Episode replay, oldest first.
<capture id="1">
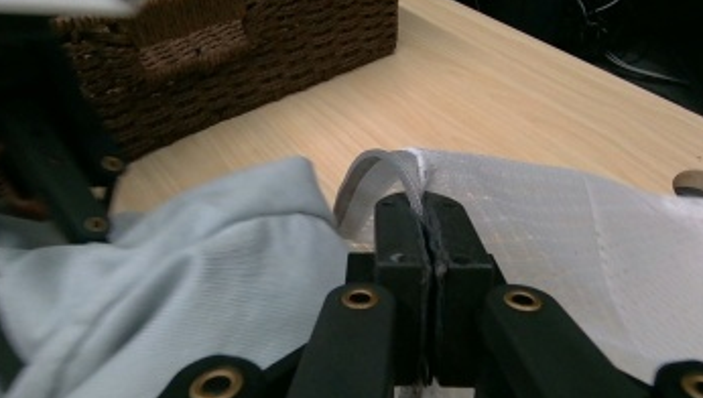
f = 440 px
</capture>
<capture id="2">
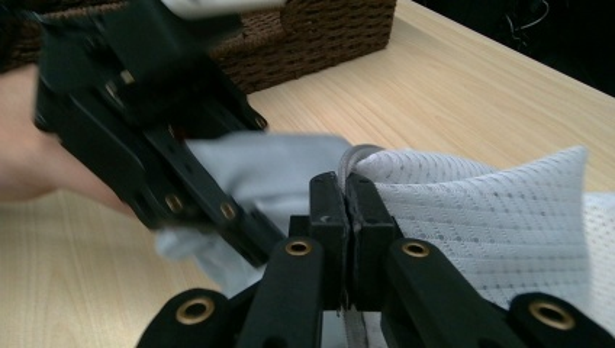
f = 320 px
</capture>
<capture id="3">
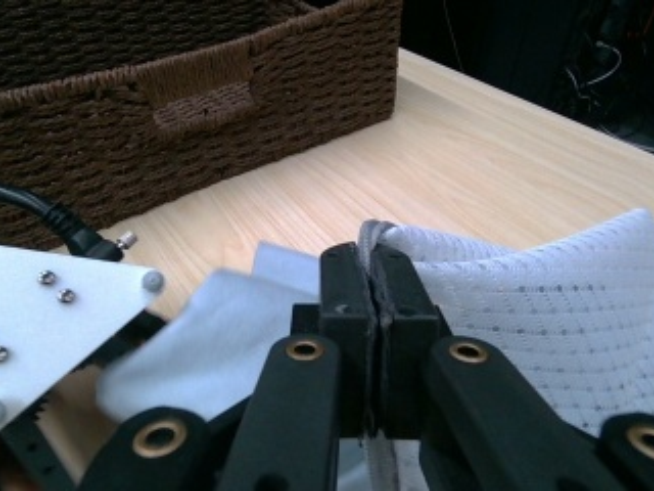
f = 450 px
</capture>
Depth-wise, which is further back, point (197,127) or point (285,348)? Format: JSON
{"answer": "point (197,127)"}
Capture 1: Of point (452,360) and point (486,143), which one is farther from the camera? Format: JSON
{"answer": "point (486,143)"}
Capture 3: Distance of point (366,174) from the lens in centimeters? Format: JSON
{"answer_cm": 38.7}
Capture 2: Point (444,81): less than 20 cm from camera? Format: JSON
{"answer": false}
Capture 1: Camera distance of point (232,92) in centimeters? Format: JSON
{"answer_cm": 37.0}
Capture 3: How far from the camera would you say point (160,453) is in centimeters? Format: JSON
{"answer_cm": 5.2}
